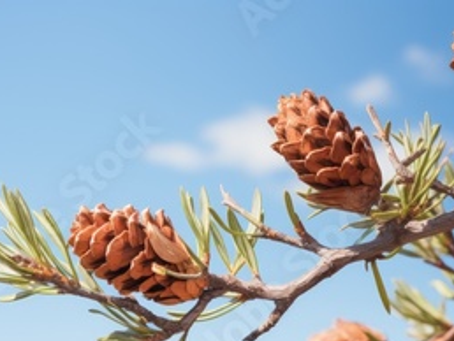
Question: Quick one: is the pine cone located at (136, 253) under 2 inches wide? Return a boolean.
Answer: true

Question: In this picture, how far from the camera is the twig located at (273, 232)? Roughly is fine.
Answer: 21 inches

Question: How far off is the pine cone located at (136, 253) from whoever took this picture? Roughly is fine.
Answer: 19 inches

Question: Need to know how long the pine cone located at (136, 253) is before moving on. Roughly is fine.
Answer: 2 inches

